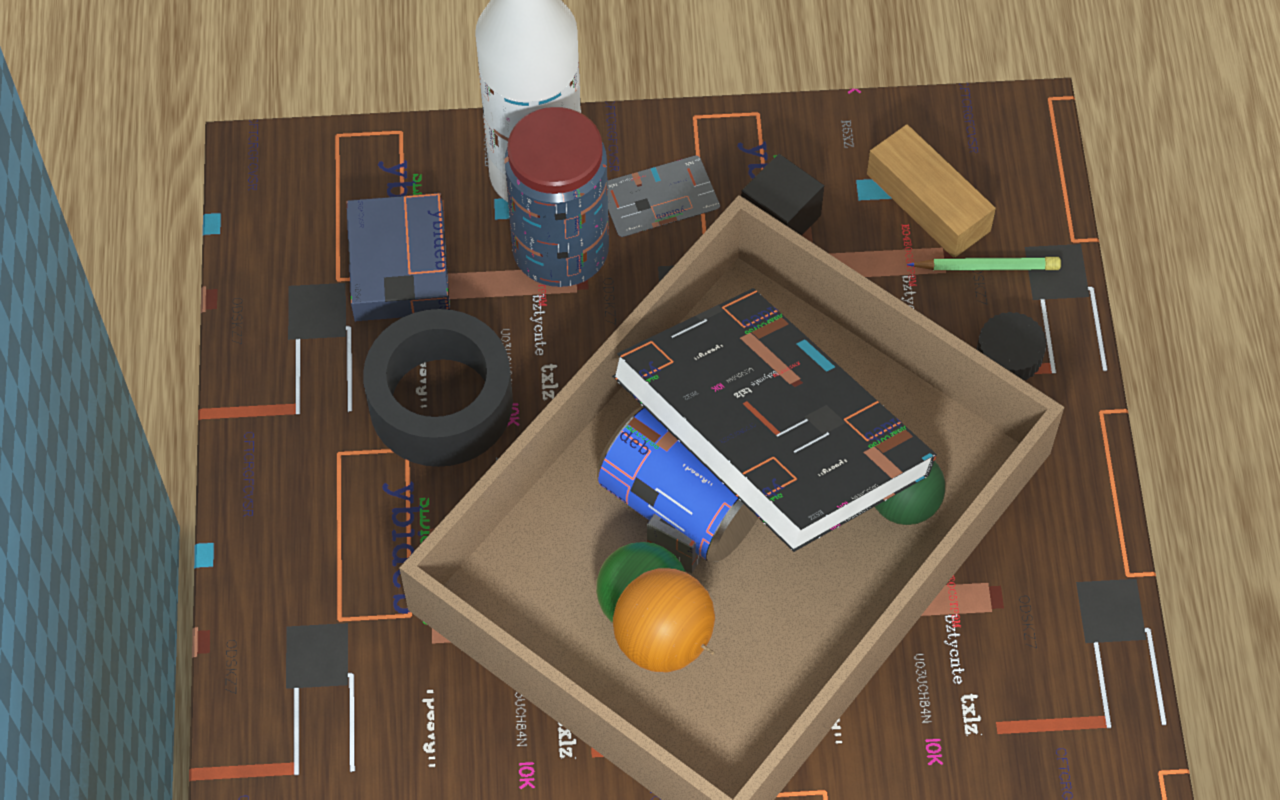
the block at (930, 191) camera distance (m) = 2.03
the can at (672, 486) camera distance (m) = 1.86
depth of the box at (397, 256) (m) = 2.01
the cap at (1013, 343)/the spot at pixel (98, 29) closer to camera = cap at (1013, 343)
